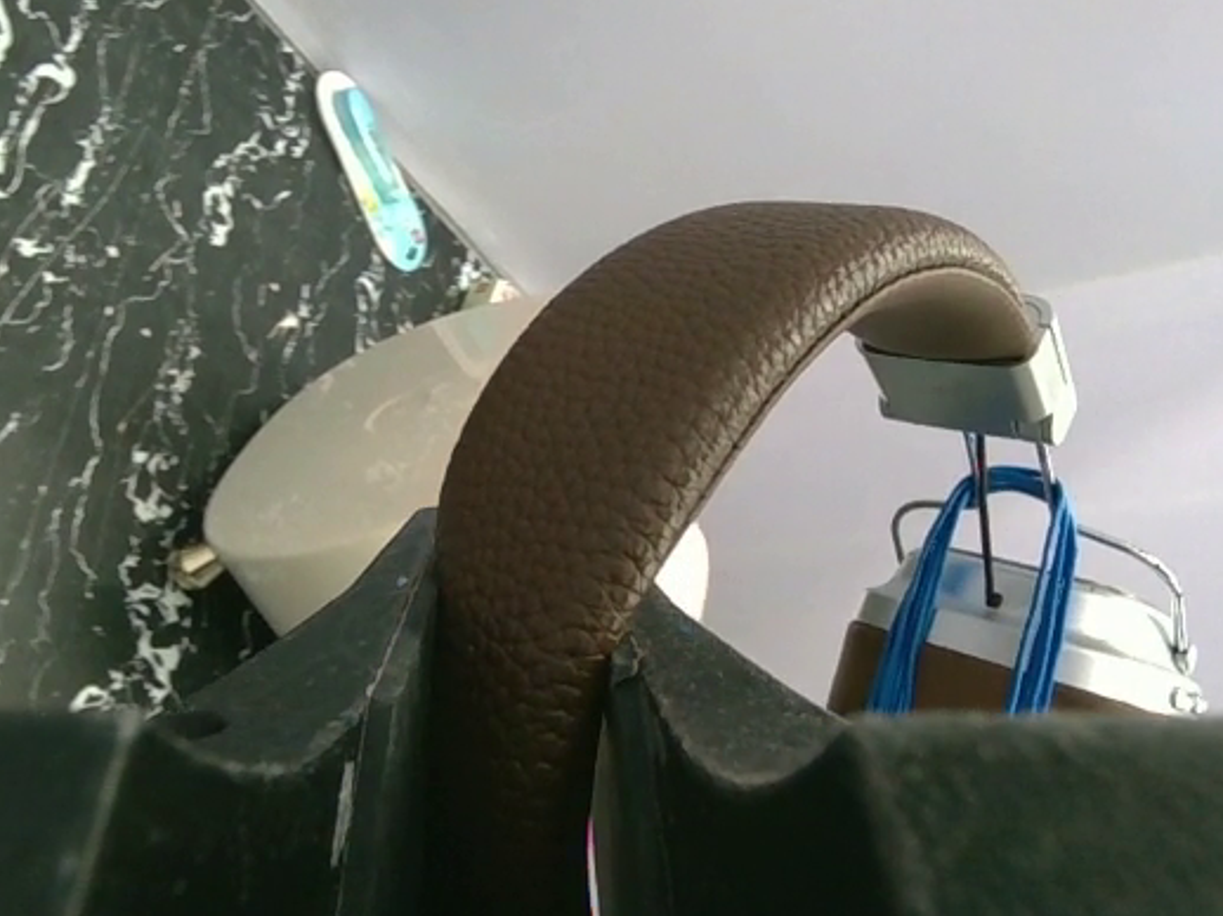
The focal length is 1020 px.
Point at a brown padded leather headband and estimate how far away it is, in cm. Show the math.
Pixel: (648, 369)
Opposite edges: (428, 835), (871, 208)
Size in the image = √((871 - 428)² + (835 - 208)²) = 768 px
Real size ≈ 8.4 cm
Distance from the camera = focal length × real size / size in the image = 1020 × 8.4 / 768 = 11.2 cm
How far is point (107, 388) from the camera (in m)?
0.556
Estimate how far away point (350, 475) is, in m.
0.522
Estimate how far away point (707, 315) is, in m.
0.106
